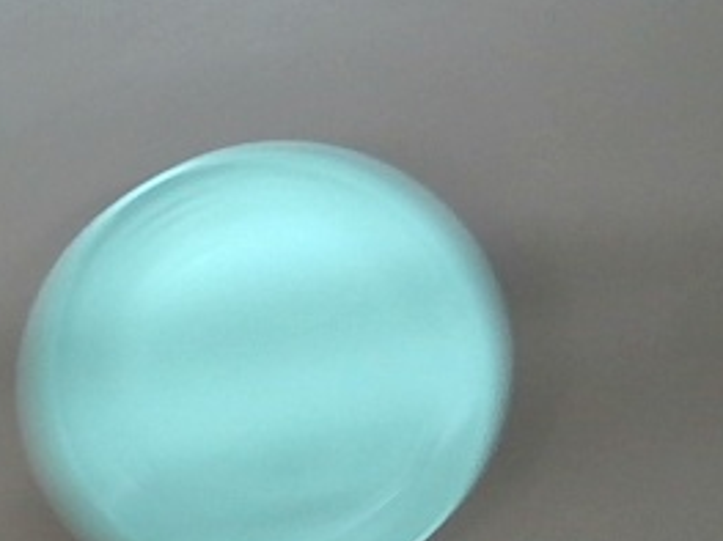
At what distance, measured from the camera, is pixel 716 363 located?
1.617ft

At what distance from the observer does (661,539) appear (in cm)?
50.3

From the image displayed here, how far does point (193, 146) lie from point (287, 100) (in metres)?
0.044

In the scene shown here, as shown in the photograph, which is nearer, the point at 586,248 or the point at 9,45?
the point at 9,45

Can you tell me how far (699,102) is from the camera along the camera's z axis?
0.475 metres

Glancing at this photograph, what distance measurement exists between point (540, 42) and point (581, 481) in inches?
7.73

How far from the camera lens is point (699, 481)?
501 mm

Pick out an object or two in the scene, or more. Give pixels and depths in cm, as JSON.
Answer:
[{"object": "plate", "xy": [262, 377], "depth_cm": 46.6}]

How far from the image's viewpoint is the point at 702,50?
1.546ft

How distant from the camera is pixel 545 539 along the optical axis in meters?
0.496

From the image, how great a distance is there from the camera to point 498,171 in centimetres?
46.9

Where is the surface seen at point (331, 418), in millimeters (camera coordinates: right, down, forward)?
(-14, 66, 471)

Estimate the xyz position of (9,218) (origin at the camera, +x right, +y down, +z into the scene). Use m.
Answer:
(-0.151, -0.022, 0.447)

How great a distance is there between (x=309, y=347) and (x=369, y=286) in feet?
0.122

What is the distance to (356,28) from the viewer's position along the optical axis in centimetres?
45.3

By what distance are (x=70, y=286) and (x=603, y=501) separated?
26.0cm

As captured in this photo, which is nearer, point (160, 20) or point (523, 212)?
point (160, 20)
